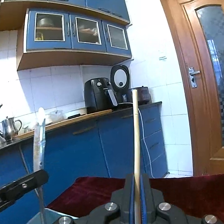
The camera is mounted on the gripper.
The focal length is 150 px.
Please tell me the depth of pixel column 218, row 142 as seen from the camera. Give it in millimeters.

I'd say 1035 mm.

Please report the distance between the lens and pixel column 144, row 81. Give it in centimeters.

It's roughly 152.4 cm from the lens.

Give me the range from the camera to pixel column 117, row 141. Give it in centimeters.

Depth: 100.7 cm.

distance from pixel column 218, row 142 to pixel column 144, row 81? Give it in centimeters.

My estimate is 93.8 cm.

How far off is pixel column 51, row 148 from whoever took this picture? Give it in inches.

It's 27.1 in away.

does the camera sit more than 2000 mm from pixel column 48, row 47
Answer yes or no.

No

